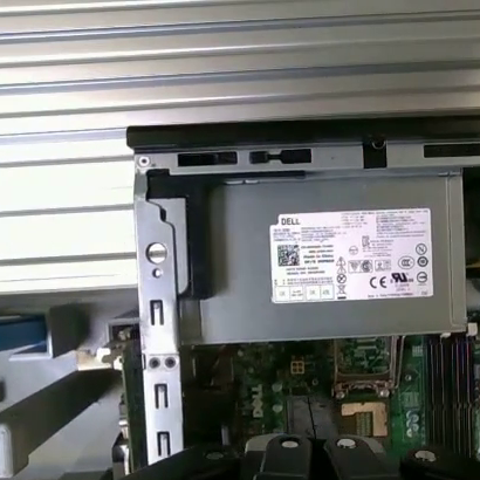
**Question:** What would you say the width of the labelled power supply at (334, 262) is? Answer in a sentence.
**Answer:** The width of the labelled power supply at (334, 262) is 79 mm.

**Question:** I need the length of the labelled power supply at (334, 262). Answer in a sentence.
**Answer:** The real-world length of the labelled power supply at (334, 262) comes to approximately 122 mm.

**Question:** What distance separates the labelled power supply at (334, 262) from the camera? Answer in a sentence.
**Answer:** The labelled power supply at (334, 262) is at a depth of 223 mm.

